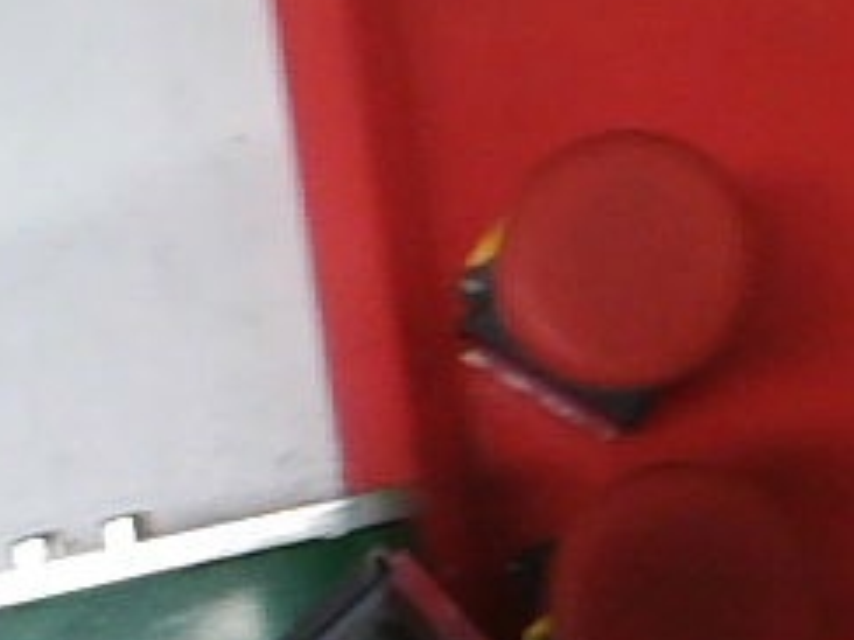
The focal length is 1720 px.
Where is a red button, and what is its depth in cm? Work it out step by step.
Position in the image: (621, 274)
Endpoints: (621, 134), (621, 386)
Size in pixels = 386 - 134 = 252 px
Actual size: about 3.6 cm
Depth = focal length * actual size / size in pixels = 1720 * 3.6 / 252 = 24.6 cm
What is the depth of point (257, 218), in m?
0.326
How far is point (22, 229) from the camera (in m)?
0.328
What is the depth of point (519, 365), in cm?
30.2
